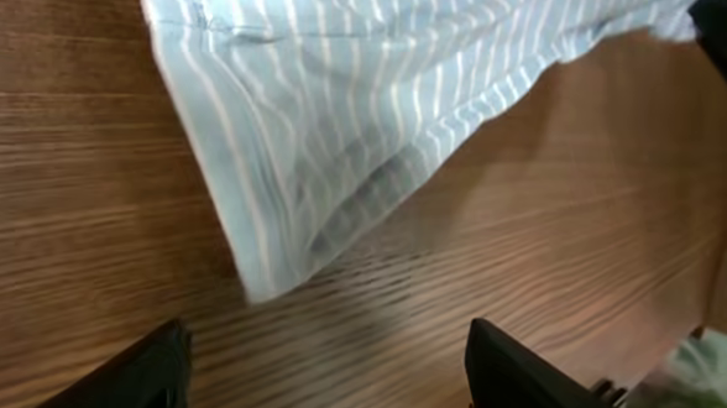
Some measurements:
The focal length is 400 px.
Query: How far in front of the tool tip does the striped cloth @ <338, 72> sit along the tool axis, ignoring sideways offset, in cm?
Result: Roughly 8.6 centimetres.
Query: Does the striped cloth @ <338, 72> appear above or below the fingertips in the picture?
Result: Above.
